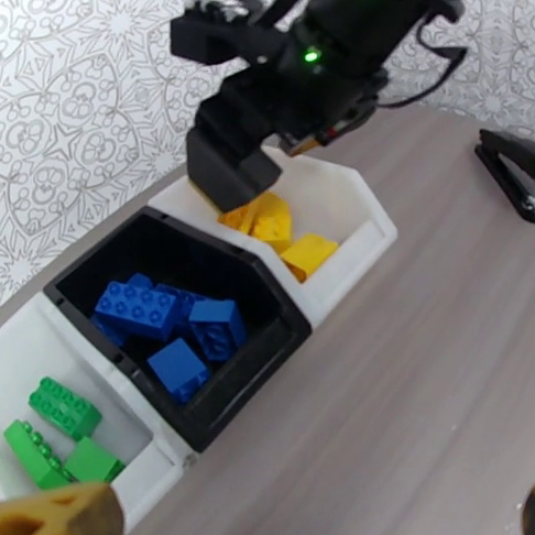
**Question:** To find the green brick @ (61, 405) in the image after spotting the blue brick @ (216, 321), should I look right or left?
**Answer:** left

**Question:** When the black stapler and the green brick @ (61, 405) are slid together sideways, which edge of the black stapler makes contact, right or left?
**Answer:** left

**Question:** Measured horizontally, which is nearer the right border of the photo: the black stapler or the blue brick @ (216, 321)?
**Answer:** the black stapler

